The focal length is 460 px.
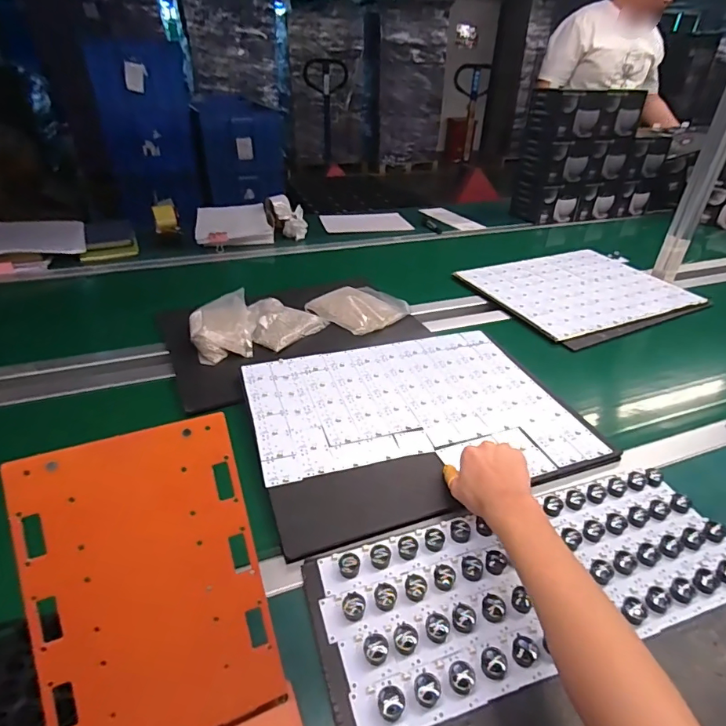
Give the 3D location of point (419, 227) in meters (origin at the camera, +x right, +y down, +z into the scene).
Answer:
(0.180, -0.435, 1.470)

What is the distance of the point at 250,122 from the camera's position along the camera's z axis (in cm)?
222.1

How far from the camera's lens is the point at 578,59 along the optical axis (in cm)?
172.4

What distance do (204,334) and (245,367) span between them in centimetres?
10.5

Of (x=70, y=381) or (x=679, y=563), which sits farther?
(x=70, y=381)

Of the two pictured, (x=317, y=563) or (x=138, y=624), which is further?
(x=317, y=563)

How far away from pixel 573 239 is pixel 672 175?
1.311 ft

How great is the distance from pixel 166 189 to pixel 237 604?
90.25 inches

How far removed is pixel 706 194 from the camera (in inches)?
41.19

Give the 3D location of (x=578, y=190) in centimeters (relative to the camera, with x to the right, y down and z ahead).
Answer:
(72.6, -57.8, 153.6)

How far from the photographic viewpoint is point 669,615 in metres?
0.46

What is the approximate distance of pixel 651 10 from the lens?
5.404 feet

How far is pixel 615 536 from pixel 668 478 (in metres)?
0.17

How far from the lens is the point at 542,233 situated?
1.54 metres

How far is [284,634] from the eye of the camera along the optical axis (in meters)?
0.44

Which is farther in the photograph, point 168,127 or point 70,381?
point 168,127

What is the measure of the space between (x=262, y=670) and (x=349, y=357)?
0.52 metres

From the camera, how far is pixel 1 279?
1087 mm

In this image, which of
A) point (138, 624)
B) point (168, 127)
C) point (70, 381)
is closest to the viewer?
point (138, 624)

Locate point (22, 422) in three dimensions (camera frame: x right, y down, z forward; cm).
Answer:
(-53.3, 9.4, 71.5)

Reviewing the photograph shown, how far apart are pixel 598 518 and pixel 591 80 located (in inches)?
72.29

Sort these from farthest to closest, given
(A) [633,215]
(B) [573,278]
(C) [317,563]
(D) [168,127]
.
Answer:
(D) [168,127] → (A) [633,215] → (B) [573,278] → (C) [317,563]

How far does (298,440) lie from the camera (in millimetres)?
643
